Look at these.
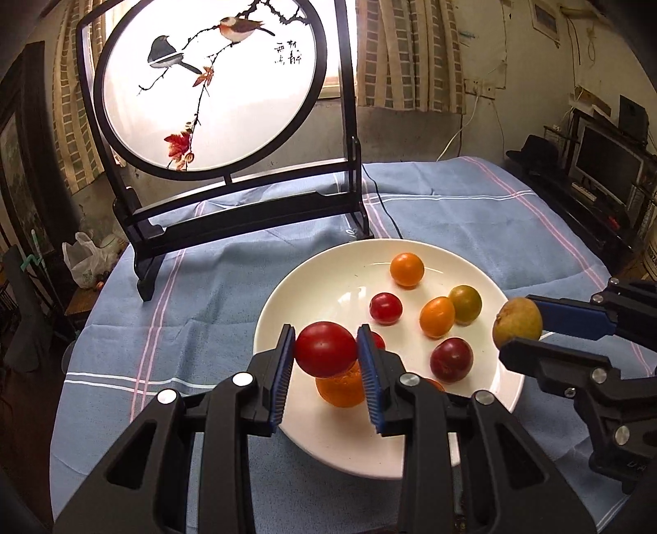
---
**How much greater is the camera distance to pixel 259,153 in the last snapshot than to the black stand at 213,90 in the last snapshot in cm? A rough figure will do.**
Looks like 7 cm.

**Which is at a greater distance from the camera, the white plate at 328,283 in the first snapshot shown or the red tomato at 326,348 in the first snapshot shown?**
The more distant is the white plate.

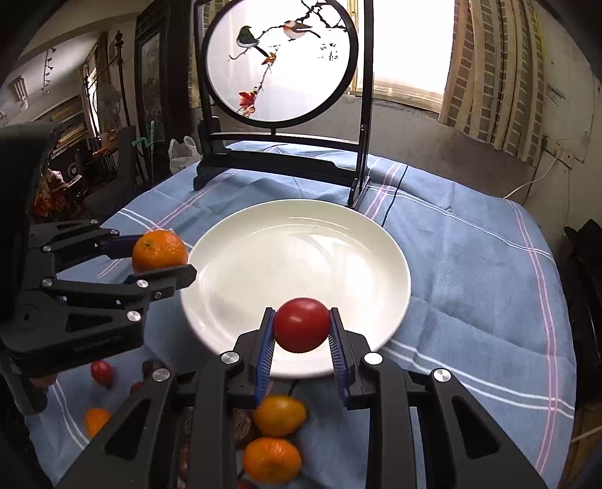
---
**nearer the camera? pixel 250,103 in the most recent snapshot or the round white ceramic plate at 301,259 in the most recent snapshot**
The closer one is the round white ceramic plate at 301,259 in the most recent snapshot.

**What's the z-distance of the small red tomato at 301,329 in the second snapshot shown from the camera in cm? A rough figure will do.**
Maybe 10 cm.

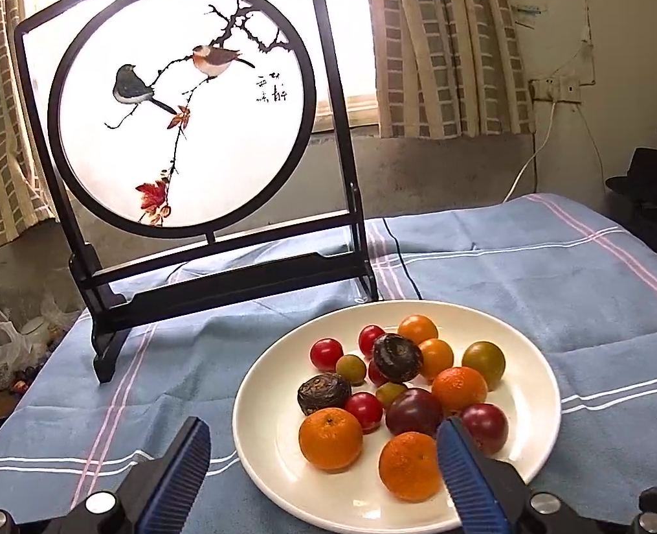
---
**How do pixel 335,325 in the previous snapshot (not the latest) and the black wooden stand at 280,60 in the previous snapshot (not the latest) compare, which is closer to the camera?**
It's pixel 335,325 in the previous snapshot (not the latest).

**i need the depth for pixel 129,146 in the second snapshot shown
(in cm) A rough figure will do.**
Roughly 134 cm from the viewpoint.

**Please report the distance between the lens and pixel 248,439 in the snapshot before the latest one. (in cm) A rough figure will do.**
Approximately 13 cm.

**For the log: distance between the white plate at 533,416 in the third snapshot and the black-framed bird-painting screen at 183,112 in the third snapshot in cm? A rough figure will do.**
Around 44 cm, point to point.

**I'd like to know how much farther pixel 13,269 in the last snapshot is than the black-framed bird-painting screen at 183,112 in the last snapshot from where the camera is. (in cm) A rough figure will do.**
I'd say 75 cm.

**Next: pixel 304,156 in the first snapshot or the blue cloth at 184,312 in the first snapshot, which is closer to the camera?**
Closer: the blue cloth at 184,312 in the first snapshot

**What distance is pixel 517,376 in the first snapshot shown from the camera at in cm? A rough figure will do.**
The depth is 16 cm.

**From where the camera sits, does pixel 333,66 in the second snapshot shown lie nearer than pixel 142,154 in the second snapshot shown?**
Yes.

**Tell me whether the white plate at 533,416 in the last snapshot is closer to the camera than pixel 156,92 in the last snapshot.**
Yes.

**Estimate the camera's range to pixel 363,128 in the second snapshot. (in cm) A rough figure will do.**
Roughly 31 cm.

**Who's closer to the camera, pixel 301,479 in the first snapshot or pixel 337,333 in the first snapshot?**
Pixel 337,333 in the first snapshot is closer.

